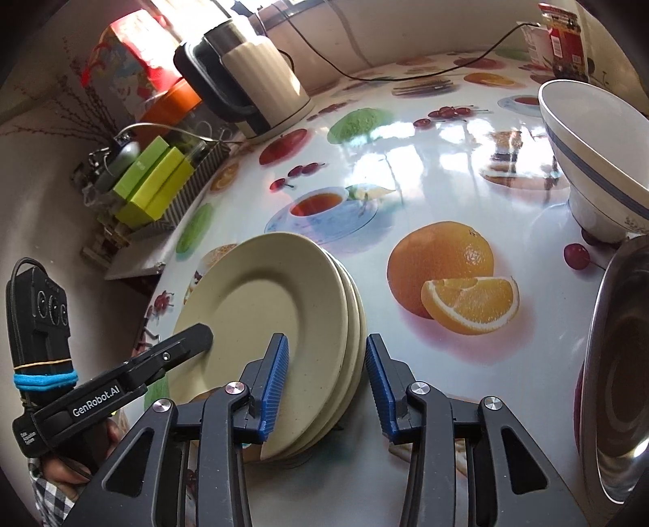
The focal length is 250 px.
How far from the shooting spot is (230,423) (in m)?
0.060

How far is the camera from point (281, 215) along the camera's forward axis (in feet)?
0.756

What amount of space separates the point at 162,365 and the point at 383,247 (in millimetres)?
159

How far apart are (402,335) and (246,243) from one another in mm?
122

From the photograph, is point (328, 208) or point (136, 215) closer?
point (328, 208)

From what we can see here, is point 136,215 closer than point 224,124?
Yes

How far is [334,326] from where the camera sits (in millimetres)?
110

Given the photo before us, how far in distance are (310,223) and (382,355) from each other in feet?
0.444

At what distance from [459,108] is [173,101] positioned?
53.7cm

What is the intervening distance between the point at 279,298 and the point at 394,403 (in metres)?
0.093

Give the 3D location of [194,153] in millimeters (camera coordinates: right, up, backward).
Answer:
(-279, 263, -438)

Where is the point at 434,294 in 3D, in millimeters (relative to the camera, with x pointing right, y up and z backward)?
(60, -11, -125)

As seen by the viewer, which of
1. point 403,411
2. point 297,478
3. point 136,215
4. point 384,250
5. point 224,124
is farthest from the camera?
point 224,124

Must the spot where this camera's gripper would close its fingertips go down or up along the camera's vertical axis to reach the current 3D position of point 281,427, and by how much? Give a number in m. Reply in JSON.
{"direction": "down", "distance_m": 0.032}

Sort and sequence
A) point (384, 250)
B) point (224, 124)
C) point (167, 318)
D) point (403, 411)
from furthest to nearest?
point (224, 124) → point (167, 318) → point (384, 250) → point (403, 411)

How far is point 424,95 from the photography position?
238 millimetres

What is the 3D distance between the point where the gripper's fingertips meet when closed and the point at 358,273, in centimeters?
5.1

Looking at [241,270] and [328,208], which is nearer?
[241,270]

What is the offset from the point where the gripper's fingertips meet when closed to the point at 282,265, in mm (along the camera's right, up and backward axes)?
(-26, 42, -21)

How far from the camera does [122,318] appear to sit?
0.787 m

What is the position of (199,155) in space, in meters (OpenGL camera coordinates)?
(-0.273, 0.263, -0.452)

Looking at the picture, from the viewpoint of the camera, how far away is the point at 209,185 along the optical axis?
429 mm

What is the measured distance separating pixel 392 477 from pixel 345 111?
0.395 m

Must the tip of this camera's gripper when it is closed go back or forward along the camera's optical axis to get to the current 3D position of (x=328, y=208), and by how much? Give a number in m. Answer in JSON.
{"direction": "forward", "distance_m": 0.073}

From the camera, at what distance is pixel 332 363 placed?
10.2 cm

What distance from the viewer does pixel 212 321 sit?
0.170m

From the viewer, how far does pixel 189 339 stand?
0.146 metres
